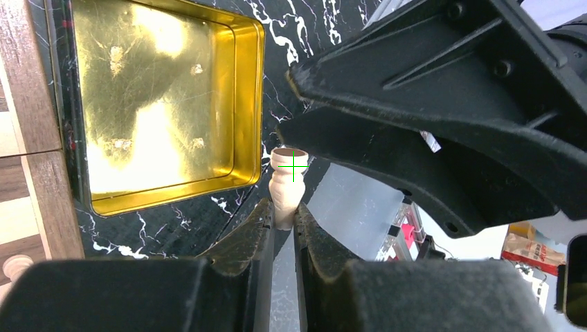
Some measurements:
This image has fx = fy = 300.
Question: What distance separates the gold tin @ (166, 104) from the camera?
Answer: In camera coordinates, the gold tin @ (166, 104) has a depth of 11.5 inches.

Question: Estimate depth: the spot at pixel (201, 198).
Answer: The image puts the spot at pixel (201, 198) at a depth of 13.6 inches.

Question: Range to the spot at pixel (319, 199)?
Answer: The camera's distance to the spot at pixel (319, 199) comes out to 20.8 inches.

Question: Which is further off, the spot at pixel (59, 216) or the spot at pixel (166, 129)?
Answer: Depth comparison of the spot at pixel (59, 216) and the spot at pixel (166, 129): the farther is the spot at pixel (166, 129).

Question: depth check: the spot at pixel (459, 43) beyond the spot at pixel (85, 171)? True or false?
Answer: false

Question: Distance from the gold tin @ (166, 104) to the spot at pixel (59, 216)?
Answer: The actual distance between the spot at pixel (59, 216) and the gold tin @ (166, 104) is close to 5.2 inches.

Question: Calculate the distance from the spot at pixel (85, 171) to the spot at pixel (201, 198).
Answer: Going straight from the spot at pixel (85, 171) to the spot at pixel (201, 198) covers 5.8 inches.

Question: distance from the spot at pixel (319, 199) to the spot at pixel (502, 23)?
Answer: distance from the spot at pixel (319, 199) to the spot at pixel (502, 23) is roughly 17.1 inches

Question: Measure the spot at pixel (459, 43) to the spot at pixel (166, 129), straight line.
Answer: Taking depth into account, the spot at pixel (459, 43) and the spot at pixel (166, 129) are 10.3 inches apart.

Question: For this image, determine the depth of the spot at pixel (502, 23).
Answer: The camera sees the spot at pixel (502, 23) at a depth of 4.3 inches.

